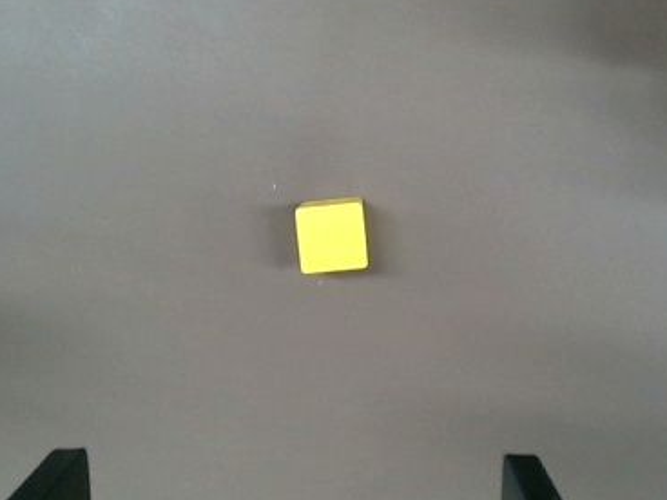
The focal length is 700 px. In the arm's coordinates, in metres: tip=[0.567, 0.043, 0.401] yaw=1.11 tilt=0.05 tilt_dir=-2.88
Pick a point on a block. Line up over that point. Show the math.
Block: pixel (330, 227)
Going straight down, the gripper lands at: (345, 259)
Error right in the picture ≈ -0.010 m
Error up in the picture ≈ 0.024 m
Picture right, in the arm's axes = (cos(yaw), sin(yaw)) = (cos(1.11), sin(1.11)) = (0.445, 0.896)
Picture up, in the arm's axes = (-sin(yaw), cos(yaw)) = (-0.896, 0.445)
Move = error right · picture right + error up · picture up = -0.010 · (0.445, 0.896) + 0.024 · (-0.896, 0.445) = (-0.026, 0.002) m
Goal = tip + move = (0.567, 0.043) + (-0.026, 0.002) = (0.541, 0.045) m
Length of the move = √((-0.026)² + 0.002²) = 0.026 m
Lined up to begin with (within 0.02 m)? 0.026 ≥ 0.02, so no
